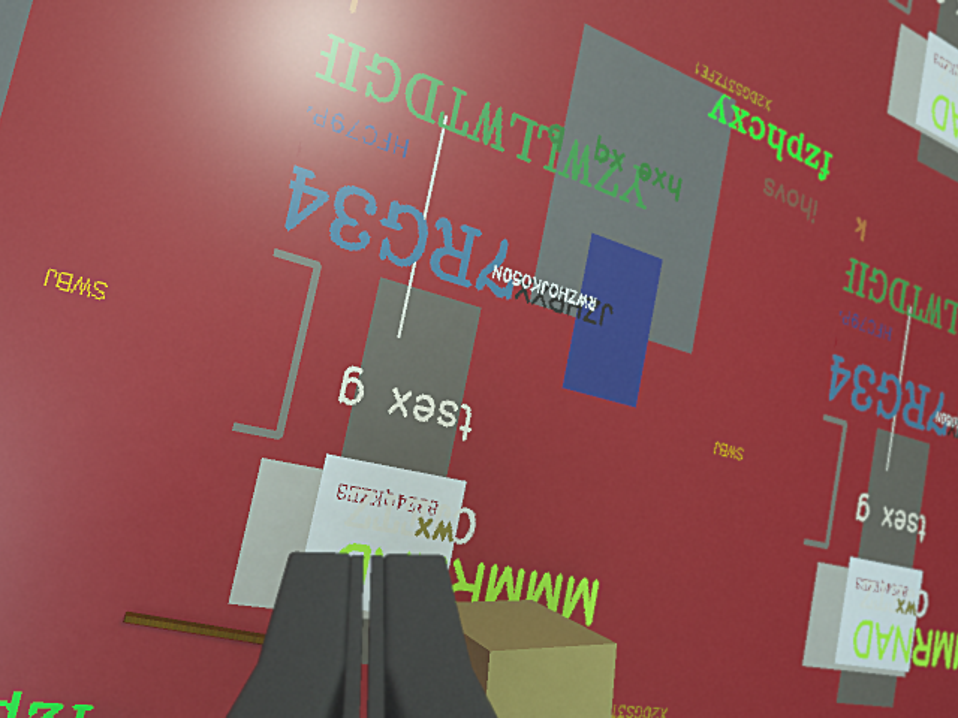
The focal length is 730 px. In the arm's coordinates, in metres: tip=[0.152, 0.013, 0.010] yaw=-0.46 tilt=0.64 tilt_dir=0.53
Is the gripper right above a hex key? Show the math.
Hex key: at (193, 627)
Spot straight below the gripper: (236, 491)
Gap right in the picture ≈ -0.012 m
Gap up in the picture ≈ -0.037 m
Picture right, in the arm's axes = (cos(yaw), sin(yaw)) = (cos(-0.46), sin(-0.46)) = (0.896, -0.444)
Picture up, in the arm's axes = (-sin(yaw), cos(yaw)) = (0.444, 0.896)
Move = gap right · picture right + gap up · picture up = -0.012 · (0.896, -0.444) + (-0.037) · (0.444, 0.896) = (-0.027, -0.028) m
New position = tip + move = (0.152, 0.013) + (-0.027, -0.028) = (0.125, -0.015) m
Distance to move = √((-0.027)² + (-0.028)²) = 0.039 m
Lined up (within 0.02 m)? 0.039 ≥ 0.02, so no
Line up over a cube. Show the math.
Cube: at (538, 660)
Spot straight below the gripper: (236, 491)
Gap right in the picture ≈ 0.077 m
Gap up in the picture ≈ -0.043 m
Picture right, in the arm's axes = (cos(yaw), sin(yaw)) = (cos(-0.46), sin(-0.46)) = (0.896, -0.444)
Picture up, in the arm's axes = (-sin(yaw), cos(yaw)) = (0.444, 0.896)
Move = gap right · picture right + gap up · picture up = 0.077 · (0.896, -0.444) + (-0.043) · (0.444, 0.896) = (0.050, -0.073) m
New position = tip + move = (0.152, 0.013) + (0.050, -0.073) = (0.202, -0.060) m
Distance to move = √(0.050² + (-0.073)²) = 0.088 m
Lined up before moving (within 0.02 m)? 0.088 ≥ 0.02, so no
